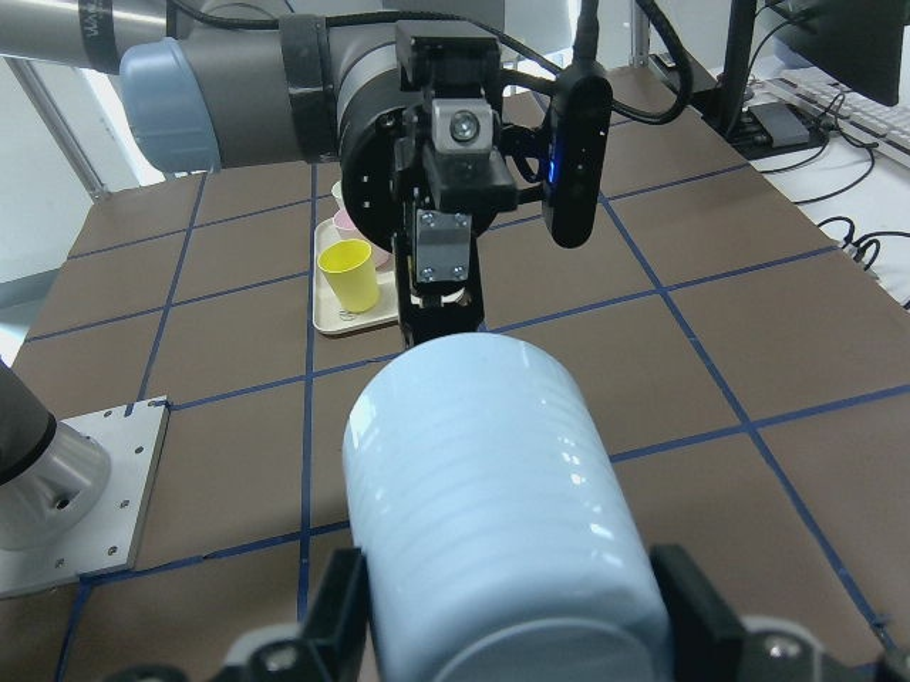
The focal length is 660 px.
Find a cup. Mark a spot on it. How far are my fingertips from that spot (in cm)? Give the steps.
Where the fingertips would meet: pixel (506, 580), depth: about 16.0 cm
Cup: pixel (346, 263), depth: about 93.7 cm
Ahead = object depth - fingertip depth = 93.7 - 16.0 = 77.7 cm
Right of the fingertips: about -16.9 cm
Down from the fingertips: about -17.1 cm
Distance = sqrt(ahead^2 + right^2 + down^2) = sqrt(77.7^2 + (-16.9)^2 + (-17.1)^2) = 81.3 cm
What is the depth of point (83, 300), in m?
1.134
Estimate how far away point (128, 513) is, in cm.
74.3
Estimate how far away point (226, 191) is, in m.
1.327
